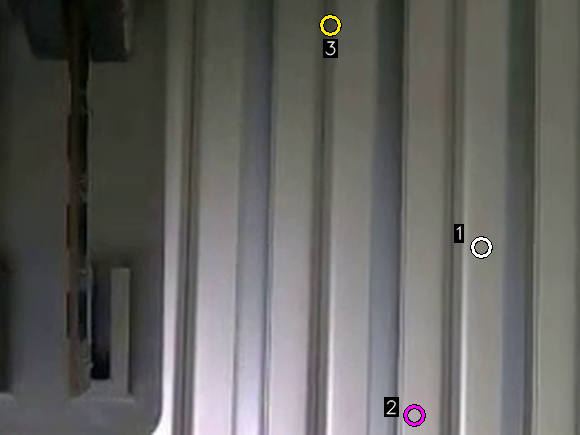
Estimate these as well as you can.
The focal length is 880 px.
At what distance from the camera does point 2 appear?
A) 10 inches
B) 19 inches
A
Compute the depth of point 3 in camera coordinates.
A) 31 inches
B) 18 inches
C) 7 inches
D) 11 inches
D
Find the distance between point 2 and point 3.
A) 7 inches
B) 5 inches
B
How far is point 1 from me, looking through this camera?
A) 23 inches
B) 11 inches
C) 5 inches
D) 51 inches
B
